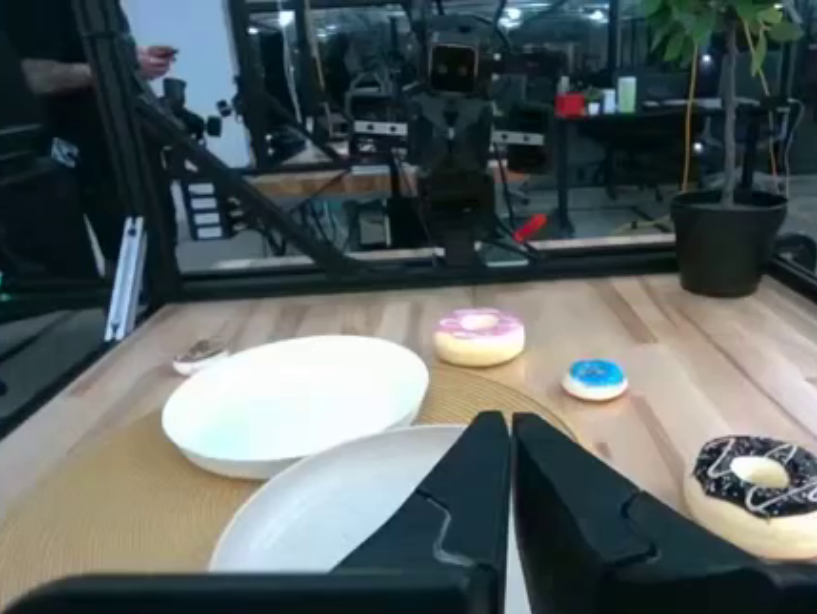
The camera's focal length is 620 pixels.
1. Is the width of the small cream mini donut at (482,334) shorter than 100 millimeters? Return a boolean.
true
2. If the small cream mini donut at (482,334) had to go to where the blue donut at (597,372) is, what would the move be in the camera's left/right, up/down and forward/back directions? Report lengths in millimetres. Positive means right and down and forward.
[+88, +31, -57]
